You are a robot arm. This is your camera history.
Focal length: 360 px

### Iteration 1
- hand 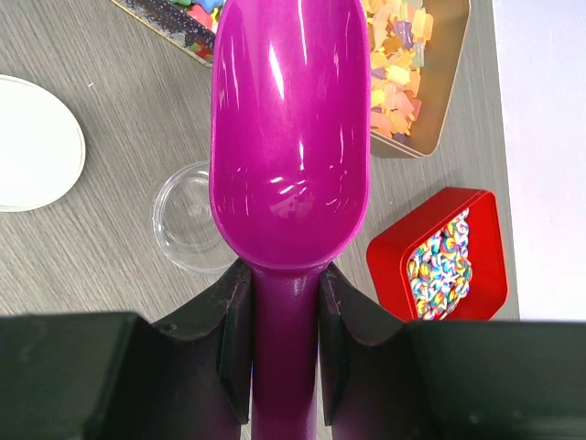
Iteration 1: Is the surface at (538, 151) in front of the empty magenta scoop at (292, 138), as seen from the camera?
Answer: no
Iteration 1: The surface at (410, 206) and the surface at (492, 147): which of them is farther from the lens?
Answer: the surface at (492, 147)

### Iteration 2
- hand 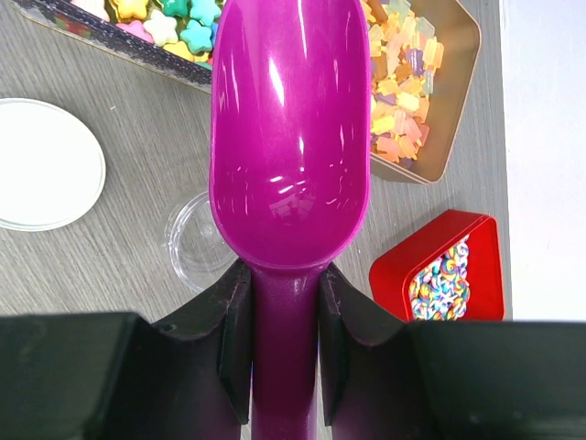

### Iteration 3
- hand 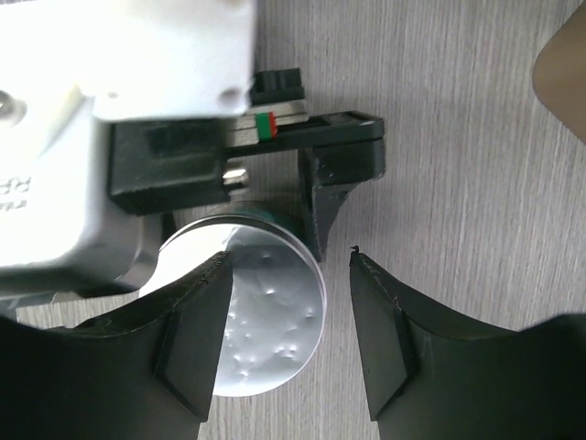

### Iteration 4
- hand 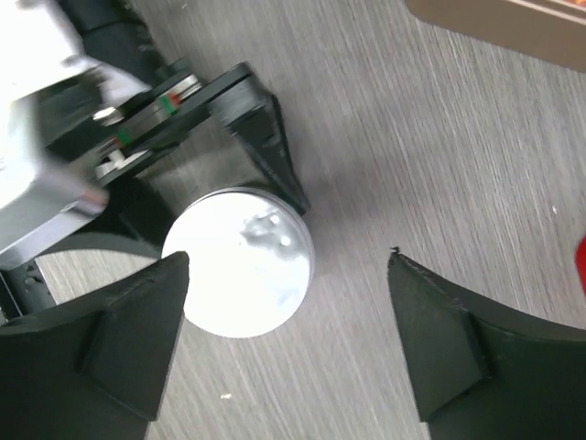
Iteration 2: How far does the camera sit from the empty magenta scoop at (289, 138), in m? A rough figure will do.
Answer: 0.11 m
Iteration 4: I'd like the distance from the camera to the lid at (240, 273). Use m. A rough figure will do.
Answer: 0.19 m
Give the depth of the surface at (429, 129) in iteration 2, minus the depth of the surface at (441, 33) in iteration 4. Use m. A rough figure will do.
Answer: 0.18 m
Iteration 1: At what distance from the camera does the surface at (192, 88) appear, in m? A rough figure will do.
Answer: 0.29 m
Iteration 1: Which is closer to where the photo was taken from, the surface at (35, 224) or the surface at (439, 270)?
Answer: the surface at (35, 224)
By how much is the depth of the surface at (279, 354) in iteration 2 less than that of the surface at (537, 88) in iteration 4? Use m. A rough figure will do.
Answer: 0.12 m
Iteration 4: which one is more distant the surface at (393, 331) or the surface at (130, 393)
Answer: the surface at (393, 331)
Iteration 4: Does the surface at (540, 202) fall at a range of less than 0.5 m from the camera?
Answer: yes
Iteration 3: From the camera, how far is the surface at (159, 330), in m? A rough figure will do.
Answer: 0.07 m
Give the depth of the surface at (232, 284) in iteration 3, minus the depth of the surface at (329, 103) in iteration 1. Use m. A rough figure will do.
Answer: 0.04 m
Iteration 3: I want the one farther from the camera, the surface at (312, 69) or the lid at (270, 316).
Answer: the surface at (312, 69)
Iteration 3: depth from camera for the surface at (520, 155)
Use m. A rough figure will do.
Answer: 0.21 m
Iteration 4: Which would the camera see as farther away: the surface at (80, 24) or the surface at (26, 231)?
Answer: the surface at (80, 24)
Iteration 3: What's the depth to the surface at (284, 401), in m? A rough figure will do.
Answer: 0.24 m
